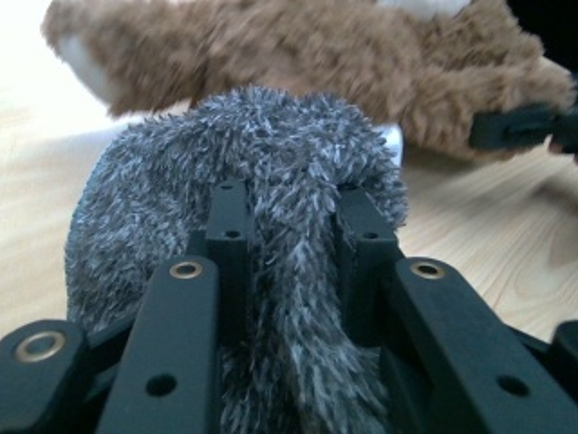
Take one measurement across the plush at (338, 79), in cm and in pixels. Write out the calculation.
Real size ≈ 29.0 cm
Edge pixels: (82, 79), (569, 79)
Apparent size = 569 − 82 = 487 px
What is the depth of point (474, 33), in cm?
25.3
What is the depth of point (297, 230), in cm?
9.0
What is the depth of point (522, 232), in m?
0.280
